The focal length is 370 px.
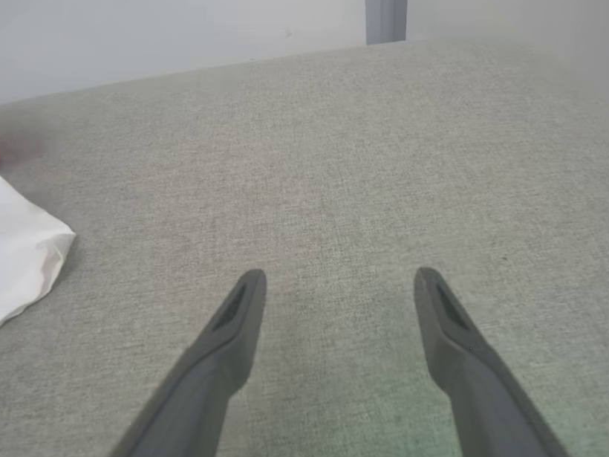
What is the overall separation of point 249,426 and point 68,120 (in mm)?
259

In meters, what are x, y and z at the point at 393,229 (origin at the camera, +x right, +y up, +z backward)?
(0.043, 0.000, -0.175)

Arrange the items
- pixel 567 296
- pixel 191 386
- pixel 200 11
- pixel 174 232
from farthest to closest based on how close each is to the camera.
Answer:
pixel 200 11 → pixel 174 232 → pixel 567 296 → pixel 191 386

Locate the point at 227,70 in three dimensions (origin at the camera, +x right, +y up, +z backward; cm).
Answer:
(-6.4, 13.2, -30.7)

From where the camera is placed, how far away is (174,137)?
0.241 meters

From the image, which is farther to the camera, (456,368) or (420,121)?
(420,121)

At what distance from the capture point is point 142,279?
17.2 centimetres

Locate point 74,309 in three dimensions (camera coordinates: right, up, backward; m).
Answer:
(-0.101, -0.036, -0.168)

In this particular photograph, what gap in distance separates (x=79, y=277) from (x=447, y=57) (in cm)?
29.5

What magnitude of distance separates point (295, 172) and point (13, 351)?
15.3 cm

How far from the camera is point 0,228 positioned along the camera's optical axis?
0.186m

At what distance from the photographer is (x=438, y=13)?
0.505 m

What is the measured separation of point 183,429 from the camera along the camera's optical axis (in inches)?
2.56

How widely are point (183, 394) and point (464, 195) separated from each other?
16.3 centimetres

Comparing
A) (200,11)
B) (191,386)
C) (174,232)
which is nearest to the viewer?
(191,386)

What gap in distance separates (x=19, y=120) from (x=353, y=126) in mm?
264

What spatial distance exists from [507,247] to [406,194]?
55 mm

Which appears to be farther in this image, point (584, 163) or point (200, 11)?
point (200, 11)

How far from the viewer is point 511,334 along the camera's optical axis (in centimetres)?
14.0

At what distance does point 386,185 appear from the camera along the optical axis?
7.64 inches

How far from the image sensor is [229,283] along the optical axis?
166mm

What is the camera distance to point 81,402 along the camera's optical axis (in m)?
0.148

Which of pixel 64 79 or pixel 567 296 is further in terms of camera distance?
pixel 64 79
